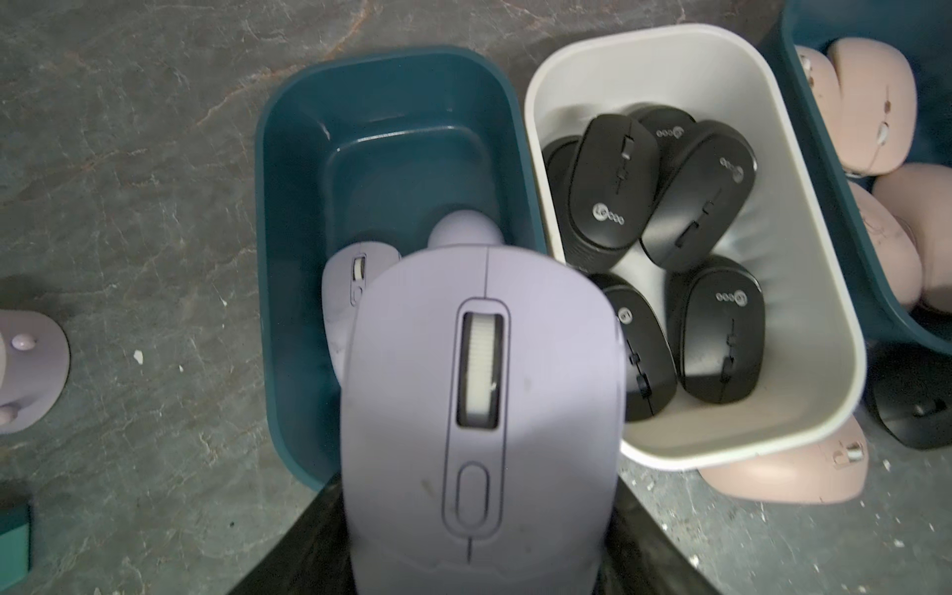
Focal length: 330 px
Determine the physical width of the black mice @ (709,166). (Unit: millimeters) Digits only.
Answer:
56
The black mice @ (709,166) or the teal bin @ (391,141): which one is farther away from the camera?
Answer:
teal bin
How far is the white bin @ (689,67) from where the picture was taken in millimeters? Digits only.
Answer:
235
